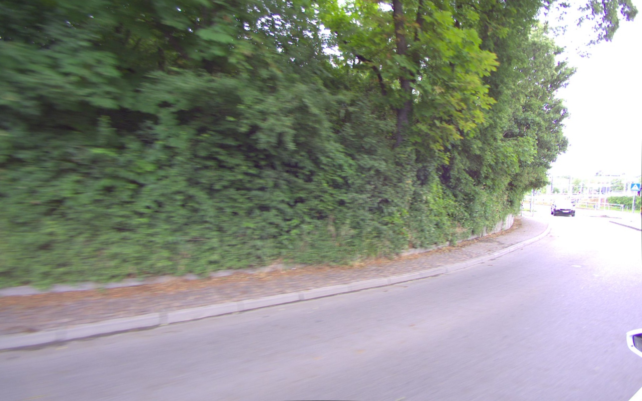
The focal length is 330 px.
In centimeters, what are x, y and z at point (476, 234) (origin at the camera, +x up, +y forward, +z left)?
(-120, 1317, -614)

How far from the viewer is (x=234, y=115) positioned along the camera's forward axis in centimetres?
531

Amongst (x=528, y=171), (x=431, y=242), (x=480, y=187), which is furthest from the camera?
(x=528, y=171)

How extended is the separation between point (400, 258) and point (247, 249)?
377cm

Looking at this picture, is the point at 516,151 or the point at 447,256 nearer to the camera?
the point at 447,256

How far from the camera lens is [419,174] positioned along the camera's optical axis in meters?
9.51

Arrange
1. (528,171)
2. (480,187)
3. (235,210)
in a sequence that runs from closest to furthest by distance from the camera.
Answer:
(235,210), (480,187), (528,171)

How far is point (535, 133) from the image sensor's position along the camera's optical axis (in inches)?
702

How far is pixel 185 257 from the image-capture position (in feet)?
18.0

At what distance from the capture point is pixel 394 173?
8434mm

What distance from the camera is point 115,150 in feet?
17.2

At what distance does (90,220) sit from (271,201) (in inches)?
111

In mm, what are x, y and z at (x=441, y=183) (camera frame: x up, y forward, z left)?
(664, 11663, -4200)

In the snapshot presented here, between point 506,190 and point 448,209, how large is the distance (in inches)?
348

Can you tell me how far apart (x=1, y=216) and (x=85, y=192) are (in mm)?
952

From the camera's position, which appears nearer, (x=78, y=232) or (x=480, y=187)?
(x=78, y=232)

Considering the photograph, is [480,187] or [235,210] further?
[480,187]

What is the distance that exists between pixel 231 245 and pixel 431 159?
227 inches

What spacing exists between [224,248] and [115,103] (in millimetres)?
2729

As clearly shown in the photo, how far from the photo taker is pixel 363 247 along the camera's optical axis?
7.54 meters

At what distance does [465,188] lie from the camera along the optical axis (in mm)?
12198

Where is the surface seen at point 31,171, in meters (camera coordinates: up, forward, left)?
(0.42, 4.57, 4.06)

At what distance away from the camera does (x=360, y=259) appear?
737cm
